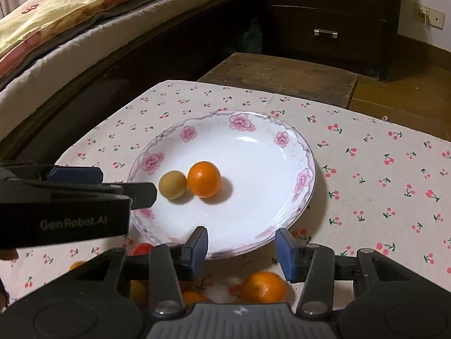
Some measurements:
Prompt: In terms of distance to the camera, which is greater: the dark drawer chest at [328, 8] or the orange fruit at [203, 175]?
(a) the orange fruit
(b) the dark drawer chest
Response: (b)

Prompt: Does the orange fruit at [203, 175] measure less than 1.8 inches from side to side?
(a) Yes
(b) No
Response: (a)

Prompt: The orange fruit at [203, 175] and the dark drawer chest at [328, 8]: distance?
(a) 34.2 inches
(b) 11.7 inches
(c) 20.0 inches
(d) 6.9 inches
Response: (a)

